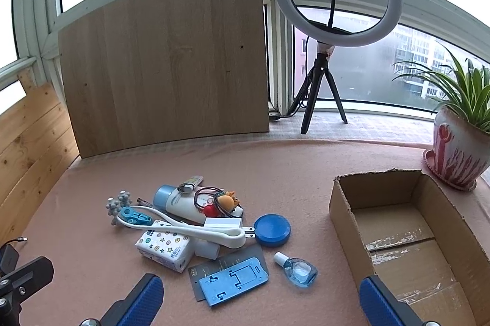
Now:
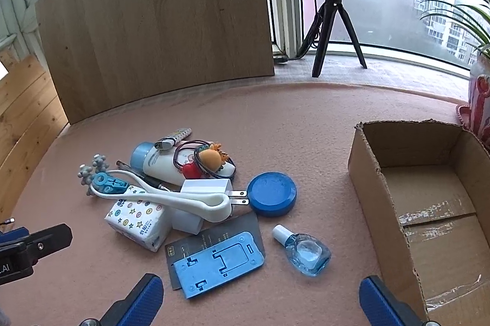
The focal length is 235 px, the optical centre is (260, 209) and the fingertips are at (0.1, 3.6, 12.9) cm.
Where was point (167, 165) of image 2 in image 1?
[188, 206]
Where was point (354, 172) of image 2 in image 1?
[333, 214]
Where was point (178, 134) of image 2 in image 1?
[194, 180]
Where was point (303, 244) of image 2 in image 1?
[297, 265]
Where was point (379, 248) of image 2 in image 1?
[353, 268]
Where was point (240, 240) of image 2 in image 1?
[249, 263]
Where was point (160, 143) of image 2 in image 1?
[182, 188]
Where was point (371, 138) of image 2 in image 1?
[345, 187]
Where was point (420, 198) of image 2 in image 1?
[387, 230]
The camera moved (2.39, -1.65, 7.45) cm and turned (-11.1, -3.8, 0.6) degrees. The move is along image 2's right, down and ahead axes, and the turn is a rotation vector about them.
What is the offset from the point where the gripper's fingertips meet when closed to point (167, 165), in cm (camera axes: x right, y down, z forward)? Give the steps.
Same point in image 1: (188, 206)
Lens distortion: too large to triangulate
Depth by eye ≈ 24.4 cm
Right of the camera ≈ -10.4 cm
Down from the camera ≈ -4.9 cm
From the fingertips = (right, down, depth) - fingertips = (-10.4, -4.9, 24.4) - (0.1, 3.6, 12.9) = (-10.5, -8.5, 11.5) cm
Between the fingers? no
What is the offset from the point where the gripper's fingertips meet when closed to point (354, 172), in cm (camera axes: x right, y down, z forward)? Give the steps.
Same point in image 1: (333, 214)
Lens distortion: small
With the camera's turn undone = (333, 214) rotated by (11.1, 3.8, -0.6) degrees = (352, 167)
Shift in y = 167 - 172 = -5 px, too small to triangulate
Depth by eye ≈ 22.1 cm
Right of the camera ≈ 9.4 cm
Down from the camera ≈ -3.7 cm
From the fingertips = (right, down, depth) - fingertips = (9.4, -3.7, 22.1) - (0.1, 3.6, 12.9) = (9.3, -7.3, 9.2) cm
Between the fingers? no
